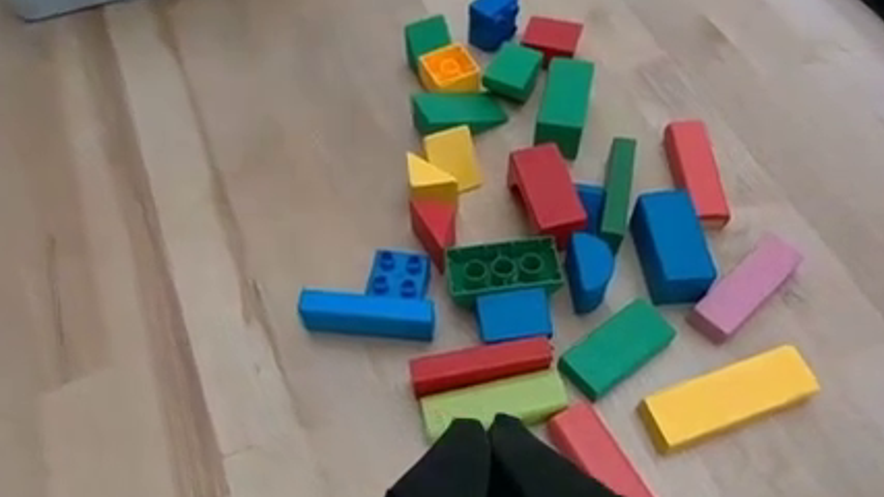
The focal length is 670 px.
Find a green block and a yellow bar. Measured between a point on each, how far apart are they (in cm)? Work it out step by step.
Green block: at (636, 332), depth ≈ 36.8 cm
Yellow bar: at (764, 384), depth ≈ 35.0 cm
Gap in the image plane ≈ 6.8 cm
Depth gap = 36.8 − 35.0 = 1.8 cm
Distance = √(gap in the image plane² + depth gap²) = √(6.8² + 1.8²) = 7.0 cm
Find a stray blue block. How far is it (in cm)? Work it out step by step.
Pixel: (678, 261)
Edges: (652, 193), (690, 301)
Size in pixels = √((690 − 652)² + (301 − 193)²) = 114 px
Real size ≈ 6.6 cm
Distance from the camera = focal length × real size ÷ size in pixels = 670 × 6.6 ÷ 114 = 38.8 cm
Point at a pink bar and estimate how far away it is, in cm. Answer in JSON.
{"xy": [742, 290], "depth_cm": 37.7}
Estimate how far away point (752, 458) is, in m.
0.347
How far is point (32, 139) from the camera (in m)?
0.477
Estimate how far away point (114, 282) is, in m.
0.417
